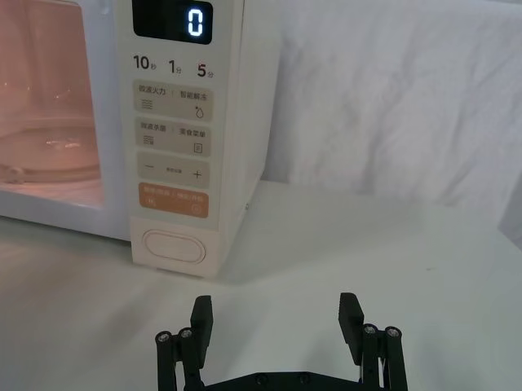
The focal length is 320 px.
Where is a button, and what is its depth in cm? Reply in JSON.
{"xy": [165, 244], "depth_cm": 28.0}
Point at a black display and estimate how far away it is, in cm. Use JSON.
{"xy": [183, 20], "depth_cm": 20.1}
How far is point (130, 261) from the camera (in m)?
0.315
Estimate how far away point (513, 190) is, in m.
0.577
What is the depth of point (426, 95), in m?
0.529
